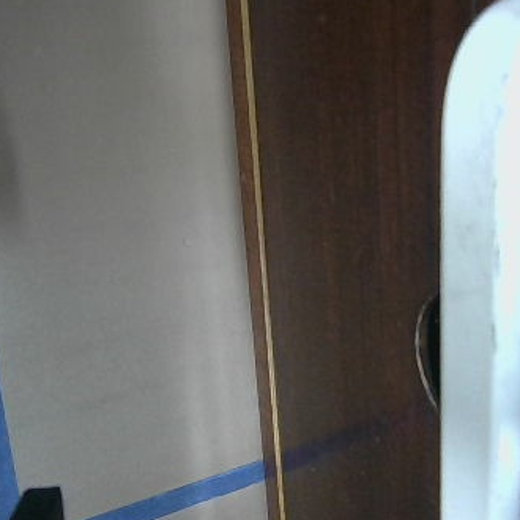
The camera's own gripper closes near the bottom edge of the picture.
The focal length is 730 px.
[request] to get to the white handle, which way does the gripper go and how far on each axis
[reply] 3 centimeters right, then 9 centimeters up, then 5 centimeters back
